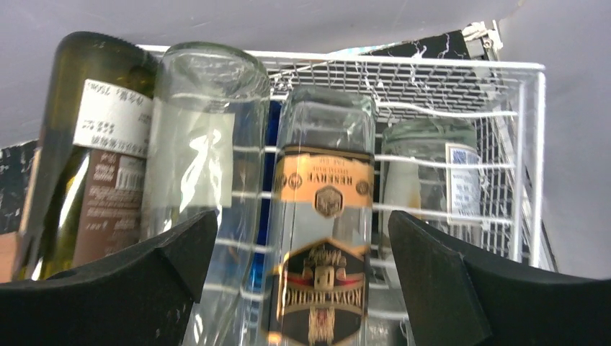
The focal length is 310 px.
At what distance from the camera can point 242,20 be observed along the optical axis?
0.966 ft

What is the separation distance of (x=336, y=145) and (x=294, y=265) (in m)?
0.079

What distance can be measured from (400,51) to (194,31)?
0.235m

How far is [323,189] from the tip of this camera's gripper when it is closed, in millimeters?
47

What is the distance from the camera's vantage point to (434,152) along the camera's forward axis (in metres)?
0.275

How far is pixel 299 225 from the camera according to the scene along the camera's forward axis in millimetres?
189

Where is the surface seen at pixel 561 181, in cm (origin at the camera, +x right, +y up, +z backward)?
(26.4, -0.5, -31.9)

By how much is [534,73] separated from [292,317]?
0.230 m

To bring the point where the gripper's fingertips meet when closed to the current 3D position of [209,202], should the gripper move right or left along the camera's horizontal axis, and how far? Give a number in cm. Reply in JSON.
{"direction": "left", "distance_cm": 6.2}

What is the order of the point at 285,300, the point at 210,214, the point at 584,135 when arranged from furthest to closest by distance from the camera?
the point at 584,135 > the point at 285,300 > the point at 210,214

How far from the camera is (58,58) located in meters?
0.216

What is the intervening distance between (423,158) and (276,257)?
0.167 m

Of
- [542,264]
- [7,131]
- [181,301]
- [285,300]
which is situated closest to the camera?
[181,301]

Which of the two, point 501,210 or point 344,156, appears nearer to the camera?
point 344,156

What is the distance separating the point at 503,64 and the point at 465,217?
11.7 cm

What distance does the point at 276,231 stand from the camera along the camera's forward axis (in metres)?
0.196

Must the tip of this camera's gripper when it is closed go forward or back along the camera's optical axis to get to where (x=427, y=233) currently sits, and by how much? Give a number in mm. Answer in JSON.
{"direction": "back", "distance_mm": 42}

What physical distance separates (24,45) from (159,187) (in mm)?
188

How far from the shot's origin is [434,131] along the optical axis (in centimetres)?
27.6

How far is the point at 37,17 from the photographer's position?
23.2 centimetres

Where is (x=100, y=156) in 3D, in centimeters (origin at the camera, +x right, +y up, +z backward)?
(-14.0, 1.3, -21.0)

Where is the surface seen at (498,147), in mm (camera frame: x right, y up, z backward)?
(210, 31, -339)

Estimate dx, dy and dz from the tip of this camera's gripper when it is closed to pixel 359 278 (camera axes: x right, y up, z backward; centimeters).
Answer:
(3.5, -4.4, -4.4)

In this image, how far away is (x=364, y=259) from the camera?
196 mm

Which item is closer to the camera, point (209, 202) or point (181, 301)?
point (181, 301)

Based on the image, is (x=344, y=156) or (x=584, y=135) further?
(x=584, y=135)

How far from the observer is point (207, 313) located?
21.6 cm
